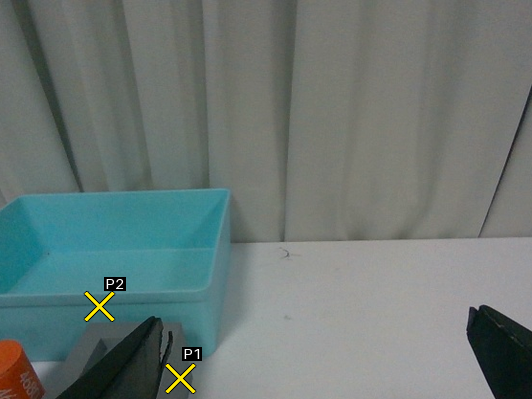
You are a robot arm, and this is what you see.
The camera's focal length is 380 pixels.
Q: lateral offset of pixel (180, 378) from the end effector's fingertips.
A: left 92 millimeters
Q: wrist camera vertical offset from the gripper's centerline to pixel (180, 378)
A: down 223 millimeters
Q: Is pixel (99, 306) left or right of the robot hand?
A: left
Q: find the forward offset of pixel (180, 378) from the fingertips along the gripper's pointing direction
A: 162 millimeters
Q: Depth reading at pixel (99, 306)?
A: 369 millimeters
